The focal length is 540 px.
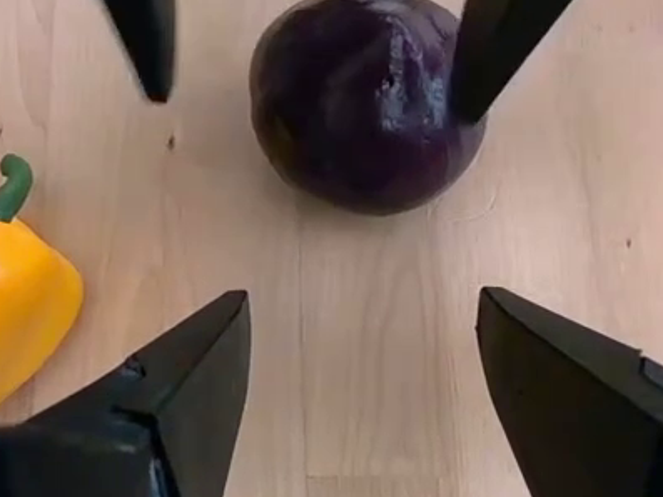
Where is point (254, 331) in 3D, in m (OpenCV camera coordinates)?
(-0.026, 0.027, 0.179)

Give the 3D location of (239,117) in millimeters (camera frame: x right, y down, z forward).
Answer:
(-33, -47, 190)

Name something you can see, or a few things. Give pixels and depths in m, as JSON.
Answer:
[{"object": "purple ball", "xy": [364, 95], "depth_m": 0.134}]

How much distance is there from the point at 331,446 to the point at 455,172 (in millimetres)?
92

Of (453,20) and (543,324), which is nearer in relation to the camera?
(543,324)

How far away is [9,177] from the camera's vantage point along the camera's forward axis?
16.4 cm

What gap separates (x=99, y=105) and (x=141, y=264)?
63 mm

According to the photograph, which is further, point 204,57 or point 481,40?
point 204,57

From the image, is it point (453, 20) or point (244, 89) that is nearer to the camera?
point (453, 20)

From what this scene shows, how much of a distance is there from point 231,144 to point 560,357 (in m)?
0.14

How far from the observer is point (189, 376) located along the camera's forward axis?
0.07 m

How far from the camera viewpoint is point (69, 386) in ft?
0.59

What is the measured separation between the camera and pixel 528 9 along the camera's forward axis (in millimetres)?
100

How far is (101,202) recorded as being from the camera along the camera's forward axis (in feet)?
0.62

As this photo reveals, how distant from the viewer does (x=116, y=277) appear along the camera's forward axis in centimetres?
18.5

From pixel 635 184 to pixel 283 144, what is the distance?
114 mm

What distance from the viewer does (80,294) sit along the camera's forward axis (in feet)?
0.57

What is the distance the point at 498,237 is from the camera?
177 mm
